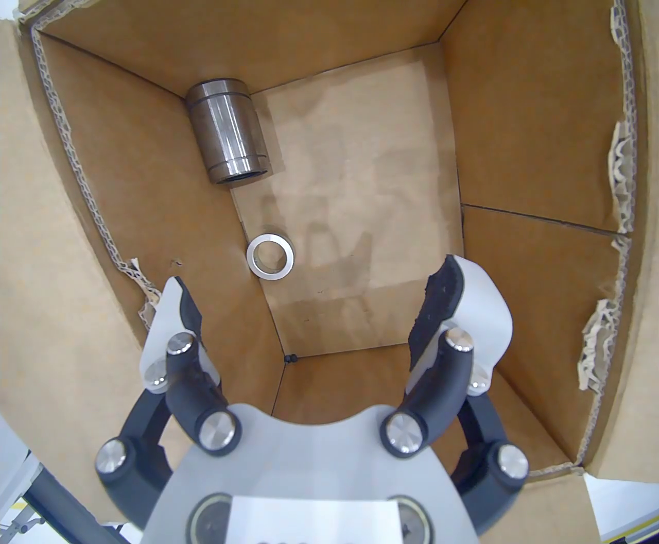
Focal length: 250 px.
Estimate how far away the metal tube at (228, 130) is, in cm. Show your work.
Real size ≈ 5.3 cm
Edge pixels: (196, 141), (259, 121)
Size in pixels = √((259 - 196)² + (141 - 121)²) = 66 px
Depth = focal length · real size / size in pixels = 250 · 5.3 / 66 = 20.1 cm
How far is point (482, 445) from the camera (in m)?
0.064
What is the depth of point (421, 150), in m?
0.213
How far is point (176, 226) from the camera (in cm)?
15.7
